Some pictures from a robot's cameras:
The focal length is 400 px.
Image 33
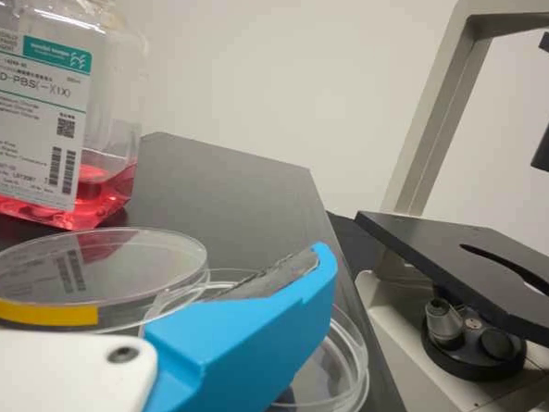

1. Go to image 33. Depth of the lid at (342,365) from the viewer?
around 17.2 cm
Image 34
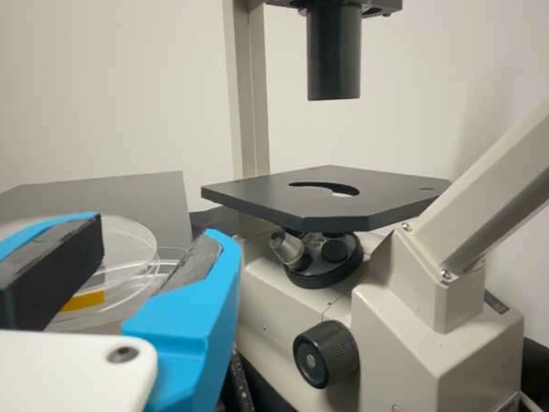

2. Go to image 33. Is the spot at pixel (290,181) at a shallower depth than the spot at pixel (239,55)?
yes
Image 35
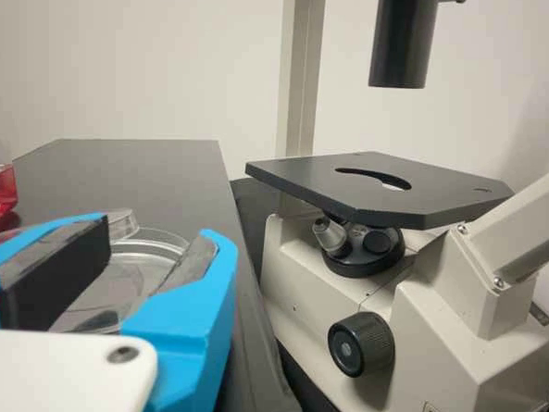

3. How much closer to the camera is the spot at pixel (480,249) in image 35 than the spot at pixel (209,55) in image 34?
61.2 cm
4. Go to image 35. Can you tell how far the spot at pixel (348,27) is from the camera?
around 74.2 cm
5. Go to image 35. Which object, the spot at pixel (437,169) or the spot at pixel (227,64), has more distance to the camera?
the spot at pixel (227,64)
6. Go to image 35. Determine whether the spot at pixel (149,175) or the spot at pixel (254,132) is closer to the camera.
the spot at pixel (149,175)
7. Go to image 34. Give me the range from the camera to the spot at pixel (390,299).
around 27.4 cm
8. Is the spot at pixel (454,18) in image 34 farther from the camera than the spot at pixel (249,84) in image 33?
no
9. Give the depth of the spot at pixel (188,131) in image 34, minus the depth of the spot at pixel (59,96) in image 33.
71.2 cm
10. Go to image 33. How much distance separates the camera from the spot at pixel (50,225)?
around 23.4 cm
